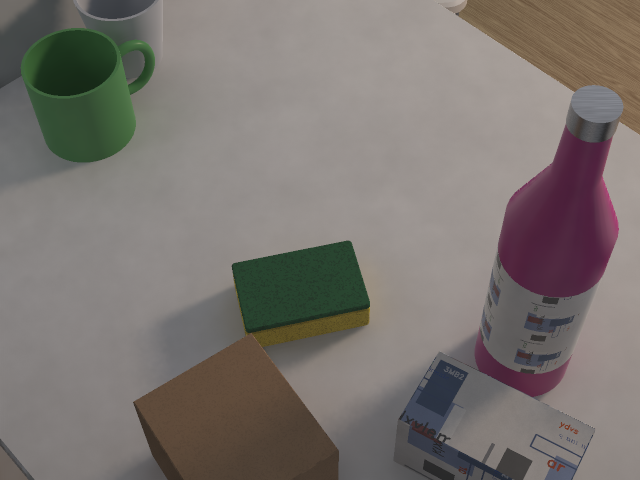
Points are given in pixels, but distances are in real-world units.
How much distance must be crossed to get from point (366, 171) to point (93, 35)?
28.3 centimetres

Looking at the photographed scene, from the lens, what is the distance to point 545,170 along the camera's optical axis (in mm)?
654

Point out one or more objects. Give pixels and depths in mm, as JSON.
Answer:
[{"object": "bottle", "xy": [552, 253], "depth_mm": 659}, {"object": "sponge", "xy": [301, 293], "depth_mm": 834}]

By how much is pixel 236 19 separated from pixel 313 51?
0.312ft

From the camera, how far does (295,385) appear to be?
32.40 inches

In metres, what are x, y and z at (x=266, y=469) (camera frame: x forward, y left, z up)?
(0.682, 0.036, -0.154)

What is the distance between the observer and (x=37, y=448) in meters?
0.794

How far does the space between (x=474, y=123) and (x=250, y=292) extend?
0.981 ft

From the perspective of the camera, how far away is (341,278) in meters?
0.842

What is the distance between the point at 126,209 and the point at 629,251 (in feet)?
1.486

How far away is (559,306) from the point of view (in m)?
0.701

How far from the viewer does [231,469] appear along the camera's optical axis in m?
0.683

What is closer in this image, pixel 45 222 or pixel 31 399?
pixel 31 399

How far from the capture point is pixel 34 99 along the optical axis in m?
0.910

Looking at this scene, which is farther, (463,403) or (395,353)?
(395,353)

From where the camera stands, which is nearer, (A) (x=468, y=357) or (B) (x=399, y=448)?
(B) (x=399, y=448)

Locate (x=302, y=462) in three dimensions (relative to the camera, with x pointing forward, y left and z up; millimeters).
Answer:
(685, 12, -150)

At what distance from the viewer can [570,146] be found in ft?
1.995
